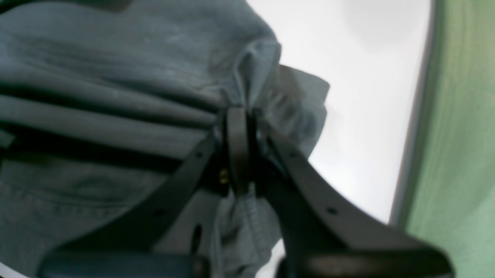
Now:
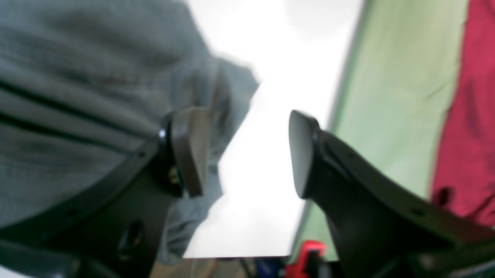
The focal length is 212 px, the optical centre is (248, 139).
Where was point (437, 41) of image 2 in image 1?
out of view
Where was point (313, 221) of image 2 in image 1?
hidden
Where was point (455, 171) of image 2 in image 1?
out of view
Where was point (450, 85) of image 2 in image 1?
out of view
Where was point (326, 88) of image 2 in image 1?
[402, 97]
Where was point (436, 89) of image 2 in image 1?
out of view
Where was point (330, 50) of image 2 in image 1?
[404, 50]
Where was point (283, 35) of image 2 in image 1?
[345, 39]
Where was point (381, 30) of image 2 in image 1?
[469, 19]
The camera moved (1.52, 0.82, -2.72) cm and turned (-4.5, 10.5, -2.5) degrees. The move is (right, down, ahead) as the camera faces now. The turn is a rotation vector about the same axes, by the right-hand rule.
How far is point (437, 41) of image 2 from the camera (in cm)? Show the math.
Same point in image 1: out of view, so can't triangulate
Estimated depth ≈ 25.5 cm
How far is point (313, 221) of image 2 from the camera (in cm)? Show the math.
Same point in image 1: hidden, so can't triangulate
Estimated depth ≈ 23.7 cm
